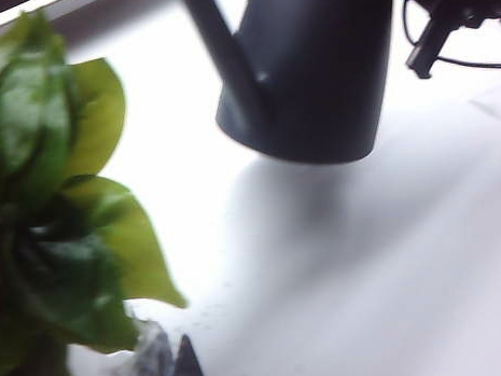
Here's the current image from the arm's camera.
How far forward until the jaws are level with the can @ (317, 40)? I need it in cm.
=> 29.2cm forward.
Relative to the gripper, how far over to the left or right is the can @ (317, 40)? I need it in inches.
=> Should be 3.1in right.
